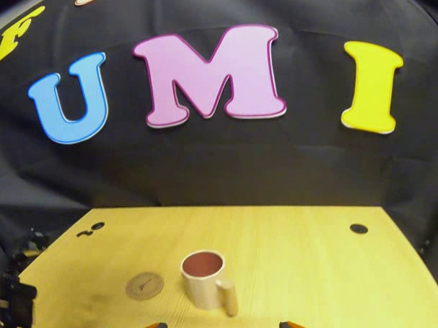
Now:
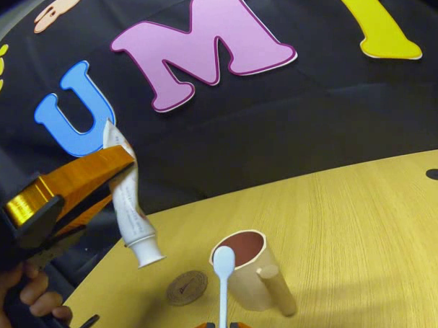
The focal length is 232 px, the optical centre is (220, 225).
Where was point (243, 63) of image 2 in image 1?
[238, 106]
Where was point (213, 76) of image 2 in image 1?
[209, 110]
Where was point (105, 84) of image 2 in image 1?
[111, 83]
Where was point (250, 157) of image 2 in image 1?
[211, 182]
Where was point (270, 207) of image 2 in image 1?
[219, 229]
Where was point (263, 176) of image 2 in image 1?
[217, 199]
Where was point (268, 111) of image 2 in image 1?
[241, 150]
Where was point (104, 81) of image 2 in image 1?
[111, 79]
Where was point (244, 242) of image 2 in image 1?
[207, 260]
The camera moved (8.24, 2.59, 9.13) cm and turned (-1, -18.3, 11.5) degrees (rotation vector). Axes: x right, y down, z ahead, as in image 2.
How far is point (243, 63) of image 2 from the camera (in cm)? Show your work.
Match in image 1: (238, 106)
Lens distortion: too large to triangulate
Estimated depth ≈ 36.4 cm
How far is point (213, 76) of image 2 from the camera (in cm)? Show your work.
Match in image 1: (209, 110)
Lens distortion: too large to triangulate
Estimated depth ≈ 40.2 cm
